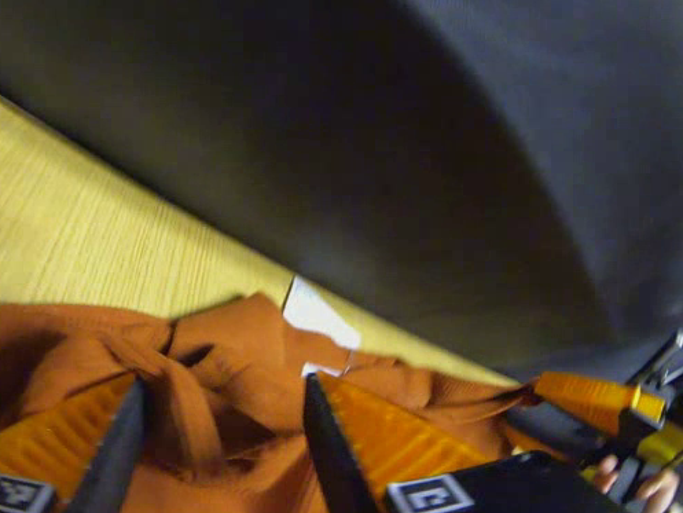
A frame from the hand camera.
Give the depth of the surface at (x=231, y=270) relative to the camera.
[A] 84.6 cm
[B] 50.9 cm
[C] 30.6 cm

[C]

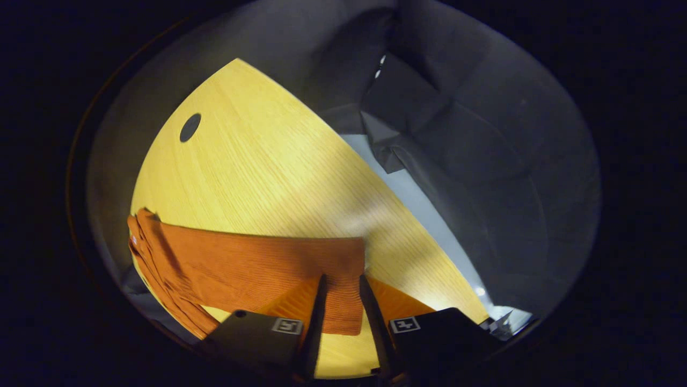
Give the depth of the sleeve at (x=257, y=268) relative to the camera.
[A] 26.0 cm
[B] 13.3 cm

[B]

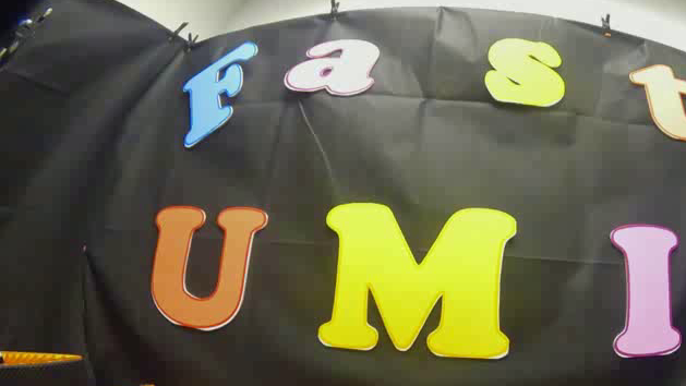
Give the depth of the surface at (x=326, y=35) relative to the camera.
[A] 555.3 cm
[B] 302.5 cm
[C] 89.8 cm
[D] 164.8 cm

[C]

